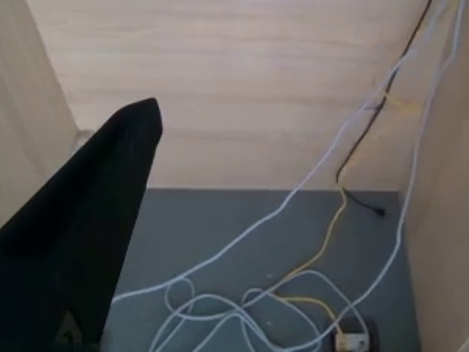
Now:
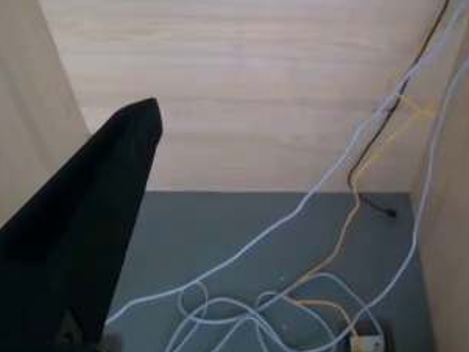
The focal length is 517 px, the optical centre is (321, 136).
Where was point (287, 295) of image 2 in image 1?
[273, 292]
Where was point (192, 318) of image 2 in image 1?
[178, 314]
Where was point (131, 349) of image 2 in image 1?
[117, 345]
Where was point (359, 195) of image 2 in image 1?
[346, 193]
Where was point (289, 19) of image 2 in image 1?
[273, 16]
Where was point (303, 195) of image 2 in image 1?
[287, 192]
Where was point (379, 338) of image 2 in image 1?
[364, 336]
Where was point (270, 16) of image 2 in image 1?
[254, 13]
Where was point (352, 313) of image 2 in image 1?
[337, 311]
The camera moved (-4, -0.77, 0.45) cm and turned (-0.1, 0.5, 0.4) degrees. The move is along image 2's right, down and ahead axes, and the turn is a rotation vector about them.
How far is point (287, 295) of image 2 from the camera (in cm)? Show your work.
Same point in image 1: (273, 292)
Lens distortion: small
With the camera's turn undone = (273, 292) rotated by (0.1, -0.5, -0.4) degrees = (270, 291)
Disparity in x = 270 - 287 = -17 px
Pixels from centre = 270 - 321 = -51 px
Depth = (focal length × move right - pixels from centre × move ahead) / disparity = (517 × (-4) - (-51) × 0.45) / (-17) = (-2068 - (-22.95)) / (-17) = -2045.05 / (-17) = 120.3 cm
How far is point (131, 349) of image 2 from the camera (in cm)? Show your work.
Same point in image 1: (117, 345)
Lens distortion: small
With the camera's turn undone = (117, 345) rotated by (0.1, -0.5, -0.4) degrees = (113, 346)
Disparity in x = 113 - 131 = -18 px
Pixels from centre = 113 - 321 = -208 px
Depth = (focal length × move right - pixels from centre × move ahead) / disparity = (517 × (-4) - (-208) × 0.45) / (-18) = (-2068 - (-93.6)) / (-18) = -1974.4 / (-18) = 109.7 cm
